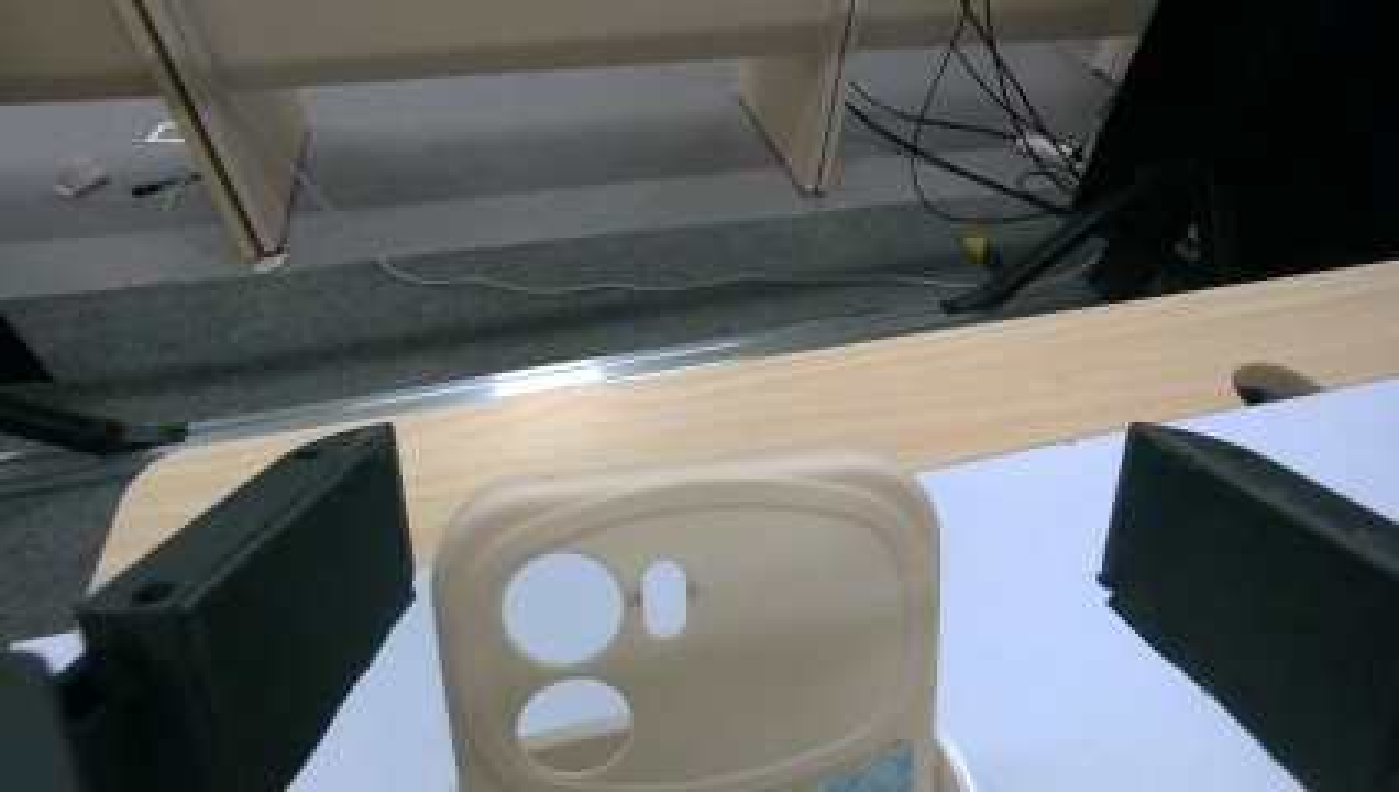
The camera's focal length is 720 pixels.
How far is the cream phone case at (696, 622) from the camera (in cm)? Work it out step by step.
Actual size ≈ 8.3 cm
Opposite edges: (437, 622), (938, 622)
Size in the image = 938 - 437 = 501 px
Distance = focal length * actual size / size in the image = 720 * 8.3 / 501 = 11.9 cm
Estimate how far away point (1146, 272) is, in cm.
133.0
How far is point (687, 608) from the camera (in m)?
0.12
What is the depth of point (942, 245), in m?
1.55
